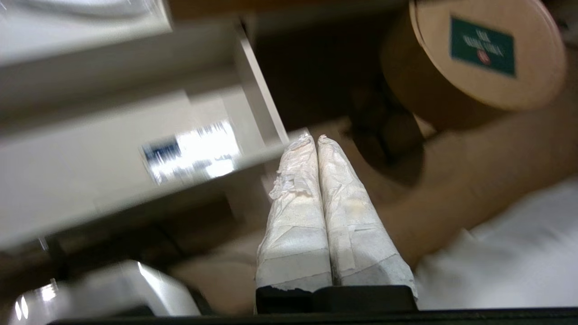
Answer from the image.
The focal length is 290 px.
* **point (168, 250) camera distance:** 97.1 centimeters
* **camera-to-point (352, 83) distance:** 125.5 centimeters
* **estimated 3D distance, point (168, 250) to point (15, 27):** 72.7 centimeters
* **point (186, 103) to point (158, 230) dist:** 51.4 centimeters
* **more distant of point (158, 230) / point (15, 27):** point (158, 230)
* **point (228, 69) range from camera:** 72.1 centimeters
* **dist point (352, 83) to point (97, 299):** 113.4 centimeters
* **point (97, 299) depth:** 67.8 centimeters
